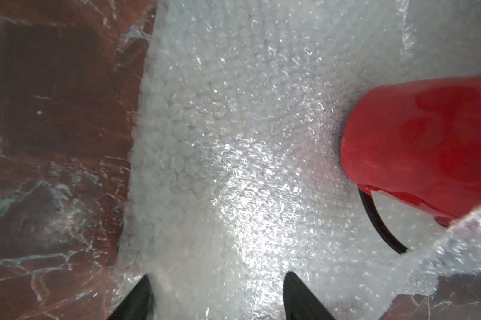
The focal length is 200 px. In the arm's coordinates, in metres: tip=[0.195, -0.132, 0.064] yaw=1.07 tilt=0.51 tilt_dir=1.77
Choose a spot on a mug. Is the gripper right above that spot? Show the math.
Mug: at (428, 145)
Spot straight below the gripper: (190, 234)
Error right in the picture ≈ 0.121 m
Error up in the picture ≈ 0.058 m
Picture right, in the arm's axes = (cos(yaw), sin(yaw)) = (cos(1.07), sin(1.07)) = (0.480, 0.877)
Picture up, in the arm's axes = (-sin(yaw), cos(yaw)) = (-0.877, 0.480)
Move = error right · picture right + error up · picture up = 0.121 · (0.480, 0.877) + 0.058 · (-0.877, 0.480) = (0.007, 0.134) m
Target = tip + move = (0.195, -0.132) + (0.007, 0.134) = (0.202, 0.002) m
Distance to move = √(0.007² + 0.134²) = 0.134 m
Lined up (within 0.02 m)? 0.134 ≥ 0.02, so no
